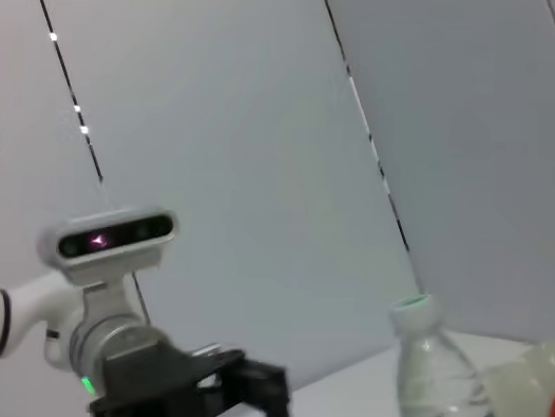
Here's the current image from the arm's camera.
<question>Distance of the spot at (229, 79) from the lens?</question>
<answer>approx. 93.0 cm</answer>
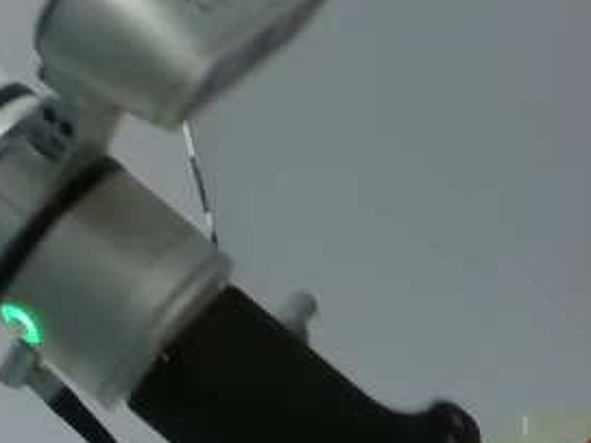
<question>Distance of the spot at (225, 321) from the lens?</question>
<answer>approx. 36.2 cm</answer>
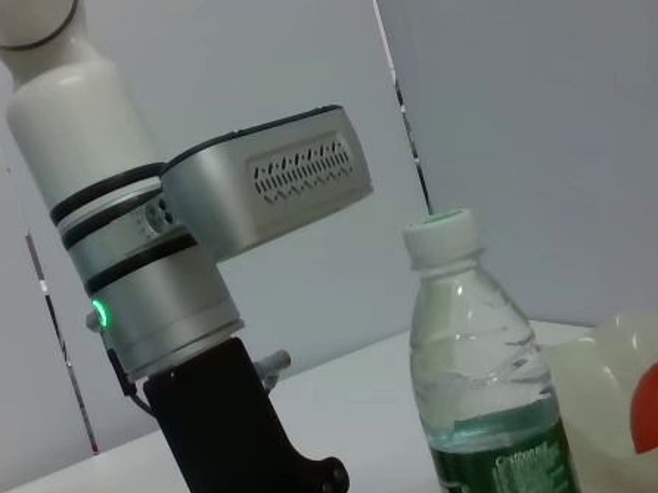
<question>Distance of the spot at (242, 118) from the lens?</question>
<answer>approx. 88.7 cm</answer>
